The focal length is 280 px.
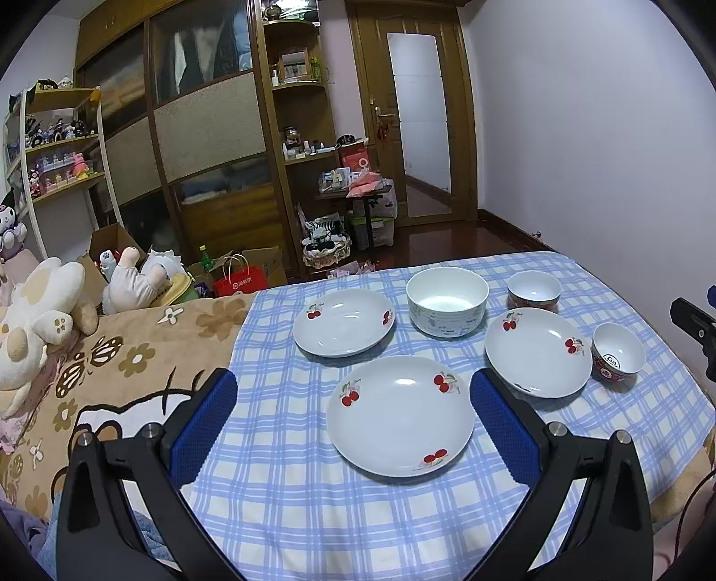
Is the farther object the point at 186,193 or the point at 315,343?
the point at 186,193

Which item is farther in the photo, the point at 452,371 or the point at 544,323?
the point at 544,323

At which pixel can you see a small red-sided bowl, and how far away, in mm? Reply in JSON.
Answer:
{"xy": [533, 292], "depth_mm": 467}

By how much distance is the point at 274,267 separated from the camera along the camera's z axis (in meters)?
1.353

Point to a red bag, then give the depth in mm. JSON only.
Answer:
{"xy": [239, 282], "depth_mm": 1127}

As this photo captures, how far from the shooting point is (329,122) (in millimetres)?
1442

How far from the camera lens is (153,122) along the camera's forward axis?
103.7 centimetres

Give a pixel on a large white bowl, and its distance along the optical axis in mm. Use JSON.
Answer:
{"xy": [446, 300], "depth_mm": 527}

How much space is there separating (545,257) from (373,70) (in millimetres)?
1831

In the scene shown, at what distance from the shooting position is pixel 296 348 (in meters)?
0.473

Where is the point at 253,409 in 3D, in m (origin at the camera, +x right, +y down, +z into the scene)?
(-0.153, 0.180, 0.371)

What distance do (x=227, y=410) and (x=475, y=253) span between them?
1870mm

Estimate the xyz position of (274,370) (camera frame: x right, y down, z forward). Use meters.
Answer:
(-0.133, 0.132, 0.434)

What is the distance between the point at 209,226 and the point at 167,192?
357 millimetres

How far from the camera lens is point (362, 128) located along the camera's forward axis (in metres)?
1.770

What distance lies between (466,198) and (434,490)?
7.688 feet

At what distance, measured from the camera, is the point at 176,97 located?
100.2 cm

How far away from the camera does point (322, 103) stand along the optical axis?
1.371 meters

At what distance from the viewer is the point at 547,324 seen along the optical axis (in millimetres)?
386

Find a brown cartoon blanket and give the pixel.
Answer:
[112,358]

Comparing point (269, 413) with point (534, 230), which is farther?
point (534, 230)

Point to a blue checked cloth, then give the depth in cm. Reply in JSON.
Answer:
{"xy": [313, 513], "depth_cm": 22.9}

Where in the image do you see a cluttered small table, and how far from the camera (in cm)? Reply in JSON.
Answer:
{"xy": [353, 187], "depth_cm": 129.7}
